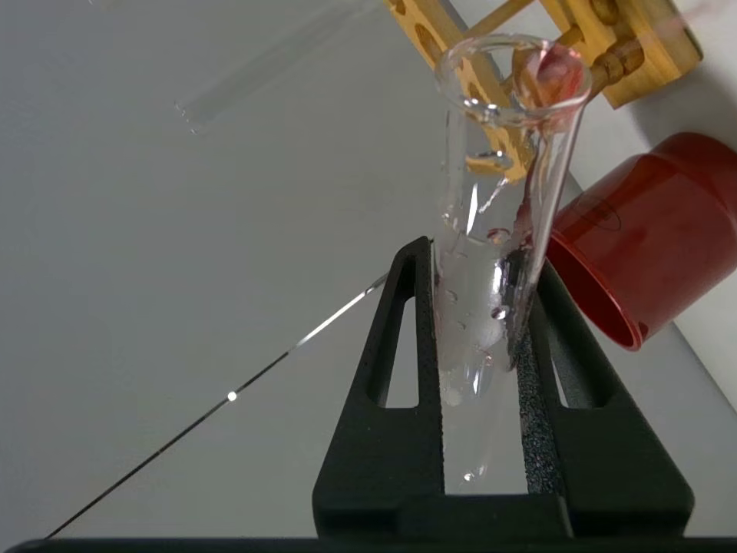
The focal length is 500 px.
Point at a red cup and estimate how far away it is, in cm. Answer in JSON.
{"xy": [656, 233], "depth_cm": 22.5}
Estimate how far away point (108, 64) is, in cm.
40.2
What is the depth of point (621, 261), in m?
0.221
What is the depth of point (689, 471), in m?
0.474
